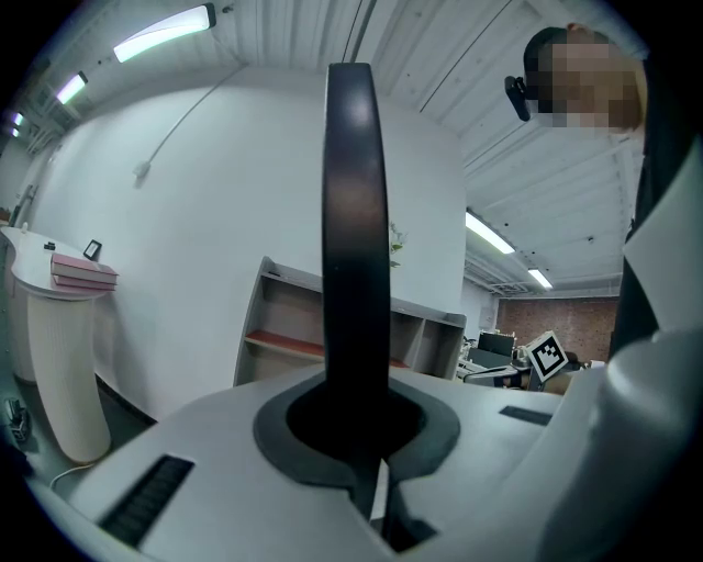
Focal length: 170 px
Q1. Along the viewing direction, how far away is the spot at (469, 180)?
[A] 9652 millimetres
[B] 5278 millimetres
[C] 2886 millimetres
[D] 1578 millimetres
A1. [D] 1578 millimetres

Q2. Depth estimate for the spot at (311, 139), please.
[A] 709 millimetres
[B] 348 millimetres
[C] 171 millimetres
[D] 1446 millimetres
A2. [A] 709 millimetres

Q3. Tell me how far into the scene the spot at (248, 156) sits, measured from the camera.
[A] 622 millimetres
[B] 1025 millimetres
[C] 1689 millimetres
A3. [A] 622 millimetres

